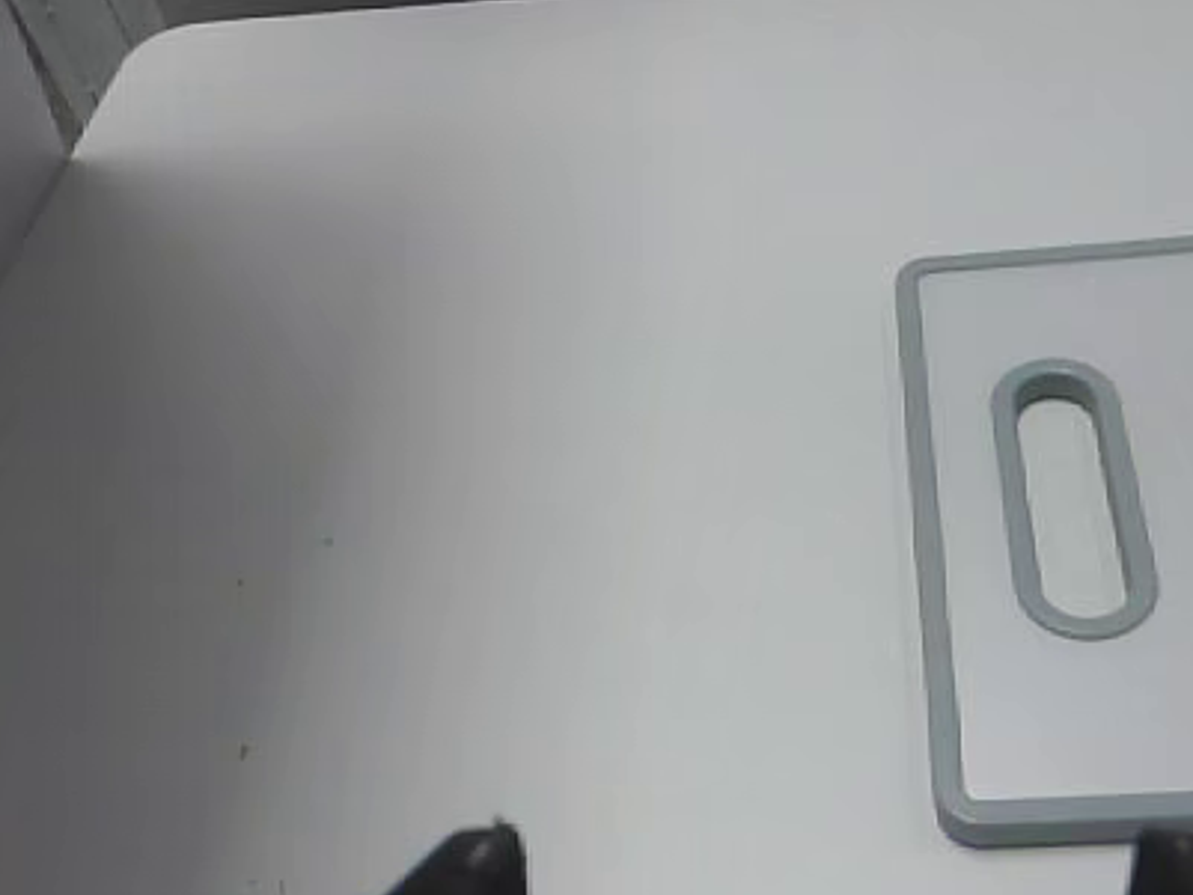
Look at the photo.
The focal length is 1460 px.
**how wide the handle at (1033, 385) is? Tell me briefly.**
4.0 centimetres

